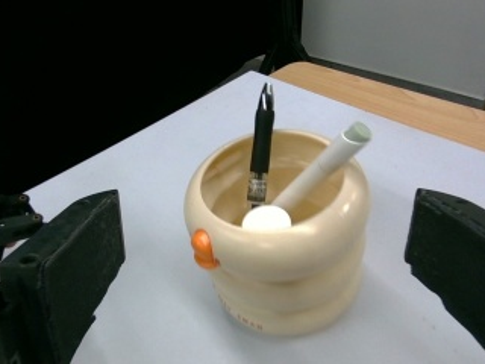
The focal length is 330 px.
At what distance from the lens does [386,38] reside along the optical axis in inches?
54.23

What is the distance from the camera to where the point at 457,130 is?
35.8 centimetres

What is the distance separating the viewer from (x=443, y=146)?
313mm

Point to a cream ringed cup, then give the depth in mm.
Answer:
[278,257], 148 mm

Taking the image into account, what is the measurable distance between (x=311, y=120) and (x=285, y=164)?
183mm

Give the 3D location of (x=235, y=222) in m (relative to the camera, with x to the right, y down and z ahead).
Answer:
(-0.005, 0.027, 0.226)

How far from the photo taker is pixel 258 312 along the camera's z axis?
0.618 ft

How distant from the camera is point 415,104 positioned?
405 millimetres

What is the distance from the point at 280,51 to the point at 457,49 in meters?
0.645

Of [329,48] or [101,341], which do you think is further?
[329,48]

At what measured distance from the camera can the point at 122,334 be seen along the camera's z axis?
0.232m

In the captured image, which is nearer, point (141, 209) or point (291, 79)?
point (141, 209)

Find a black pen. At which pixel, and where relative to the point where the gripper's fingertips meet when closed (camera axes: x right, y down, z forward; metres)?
[261,143], offset (0.005, -0.029, 0.082)

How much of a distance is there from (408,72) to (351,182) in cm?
145.7

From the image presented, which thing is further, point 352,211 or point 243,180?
point 243,180

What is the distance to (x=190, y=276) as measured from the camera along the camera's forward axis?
0.846 feet

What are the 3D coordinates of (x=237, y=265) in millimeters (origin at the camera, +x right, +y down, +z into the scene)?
(-3, 40, 157)

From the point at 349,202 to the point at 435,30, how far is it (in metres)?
1.378

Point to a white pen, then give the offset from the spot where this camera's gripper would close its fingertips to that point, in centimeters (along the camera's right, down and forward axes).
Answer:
(323, 165), offset (3.5, -1.4, 5.4)

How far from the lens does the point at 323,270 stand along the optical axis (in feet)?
0.529
